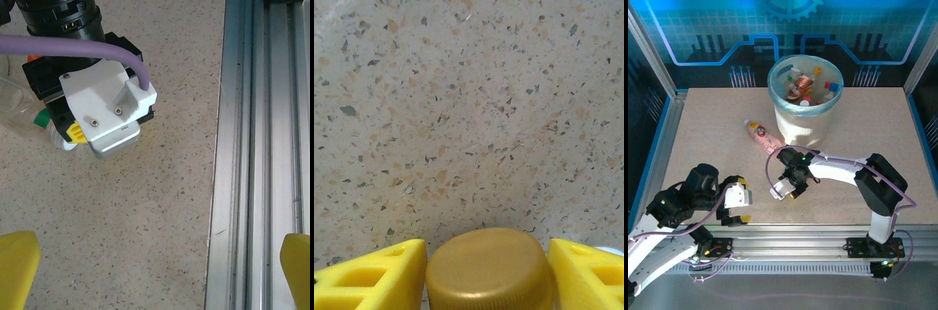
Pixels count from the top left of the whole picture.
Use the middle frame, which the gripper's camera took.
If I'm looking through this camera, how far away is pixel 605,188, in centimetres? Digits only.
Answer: 11.3
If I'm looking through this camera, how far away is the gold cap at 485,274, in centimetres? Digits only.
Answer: 6.9
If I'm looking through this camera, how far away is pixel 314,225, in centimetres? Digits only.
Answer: 9.6
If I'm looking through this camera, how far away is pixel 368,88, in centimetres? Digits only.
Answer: 8.9
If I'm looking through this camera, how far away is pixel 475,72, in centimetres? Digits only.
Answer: 9.4
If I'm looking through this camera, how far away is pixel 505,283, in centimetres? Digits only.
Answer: 6.6
